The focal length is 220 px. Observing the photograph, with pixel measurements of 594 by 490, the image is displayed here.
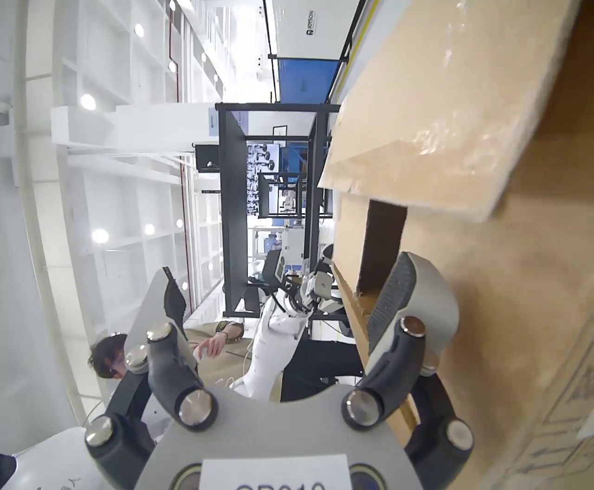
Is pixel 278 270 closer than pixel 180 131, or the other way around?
pixel 278 270

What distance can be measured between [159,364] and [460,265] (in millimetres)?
124

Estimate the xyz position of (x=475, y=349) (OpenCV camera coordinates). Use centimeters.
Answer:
(7.4, 4.3, 8.9)

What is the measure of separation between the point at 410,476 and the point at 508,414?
0.06m

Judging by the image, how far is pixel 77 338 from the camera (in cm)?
296.9

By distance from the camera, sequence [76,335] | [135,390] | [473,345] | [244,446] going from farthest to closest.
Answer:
[76,335], [473,345], [135,390], [244,446]

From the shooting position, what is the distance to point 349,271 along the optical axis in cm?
28.1

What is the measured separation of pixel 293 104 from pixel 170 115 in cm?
377.8

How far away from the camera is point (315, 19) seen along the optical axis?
2155mm

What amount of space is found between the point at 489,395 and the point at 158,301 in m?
0.14

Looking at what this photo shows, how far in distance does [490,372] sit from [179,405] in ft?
0.35

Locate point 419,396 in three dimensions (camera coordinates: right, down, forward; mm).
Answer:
(44, 53, 77)

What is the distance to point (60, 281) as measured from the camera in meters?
2.97

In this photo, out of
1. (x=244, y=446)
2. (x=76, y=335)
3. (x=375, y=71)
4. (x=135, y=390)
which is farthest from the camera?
(x=76, y=335)

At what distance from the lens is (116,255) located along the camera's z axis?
3956 millimetres

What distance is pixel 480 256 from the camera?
90mm

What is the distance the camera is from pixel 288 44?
8.193 feet

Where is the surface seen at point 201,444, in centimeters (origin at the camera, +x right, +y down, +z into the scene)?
(-2.1, 4.6, 4.9)

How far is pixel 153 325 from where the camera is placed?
0.08 metres

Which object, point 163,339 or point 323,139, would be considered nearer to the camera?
point 163,339

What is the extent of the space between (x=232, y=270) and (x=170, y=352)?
0.80 metres

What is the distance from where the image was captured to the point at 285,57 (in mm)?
2687

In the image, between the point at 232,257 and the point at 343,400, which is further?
the point at 232,257
